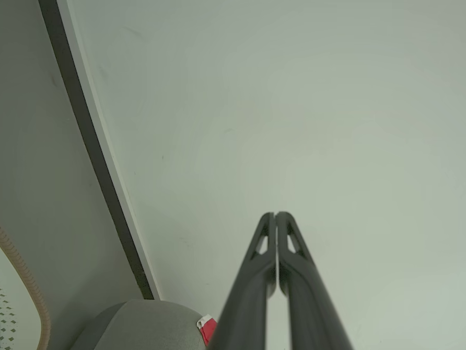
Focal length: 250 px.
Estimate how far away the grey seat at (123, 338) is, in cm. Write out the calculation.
Actual size ~ 29.5 cm
Edge pixels: (78, 338), (201, 338)
Size in pixels = 201 - 78 = 123 px
Depth = focal length * actual size / size in pixels = 250 * 29.5 / 123 = 60.0 cm
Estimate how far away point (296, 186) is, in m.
0.698
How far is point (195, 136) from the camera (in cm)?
63.4
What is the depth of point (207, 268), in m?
0.870
